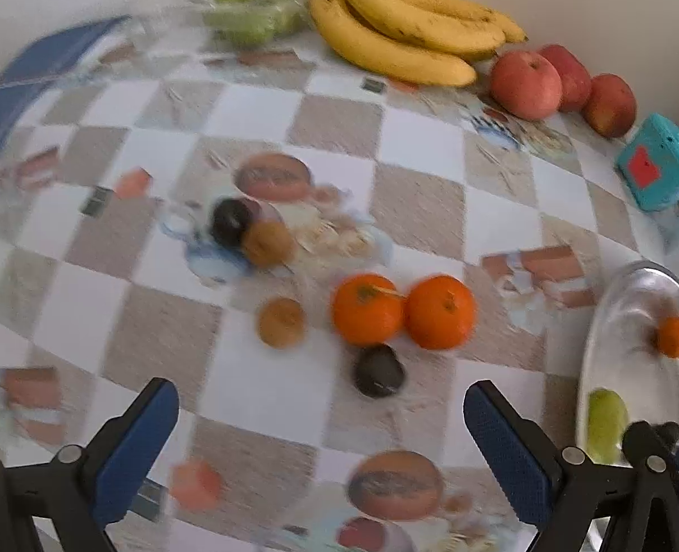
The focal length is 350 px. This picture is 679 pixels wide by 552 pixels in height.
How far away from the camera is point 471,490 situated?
15.6 centimetres

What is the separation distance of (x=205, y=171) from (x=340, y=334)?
0.145 meters

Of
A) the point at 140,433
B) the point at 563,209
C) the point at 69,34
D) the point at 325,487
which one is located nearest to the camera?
the point at 140,433

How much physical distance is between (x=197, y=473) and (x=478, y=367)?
16.6 cm

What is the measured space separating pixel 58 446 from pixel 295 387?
155mm

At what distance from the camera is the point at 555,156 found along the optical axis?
26.1cm

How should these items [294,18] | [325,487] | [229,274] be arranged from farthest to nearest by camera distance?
[294,18] > [229,274] > [325,487]

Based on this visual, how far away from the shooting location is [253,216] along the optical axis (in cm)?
20.9

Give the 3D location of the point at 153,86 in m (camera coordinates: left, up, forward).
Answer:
(0.166, 0.173, 0.246)

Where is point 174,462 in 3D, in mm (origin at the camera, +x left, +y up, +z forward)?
(85, -98, 147)

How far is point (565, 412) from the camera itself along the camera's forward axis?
0.177 m

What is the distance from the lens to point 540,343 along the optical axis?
193mm

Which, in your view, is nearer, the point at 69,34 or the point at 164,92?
the point at 164,92

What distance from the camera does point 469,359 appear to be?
0.610 ft

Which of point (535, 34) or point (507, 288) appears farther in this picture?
point (535, 34)

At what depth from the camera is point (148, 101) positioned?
9.38 inches

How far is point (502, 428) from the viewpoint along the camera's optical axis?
0.266ft

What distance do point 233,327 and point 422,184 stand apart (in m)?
0.153

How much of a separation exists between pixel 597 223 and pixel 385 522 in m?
0.280

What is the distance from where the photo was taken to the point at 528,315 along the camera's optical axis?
0.200 meters

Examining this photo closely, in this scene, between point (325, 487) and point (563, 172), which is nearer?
point (325, 487)

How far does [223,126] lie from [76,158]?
133 millimetres

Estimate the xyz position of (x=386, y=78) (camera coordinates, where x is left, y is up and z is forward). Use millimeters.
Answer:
(-45, 178, 275)
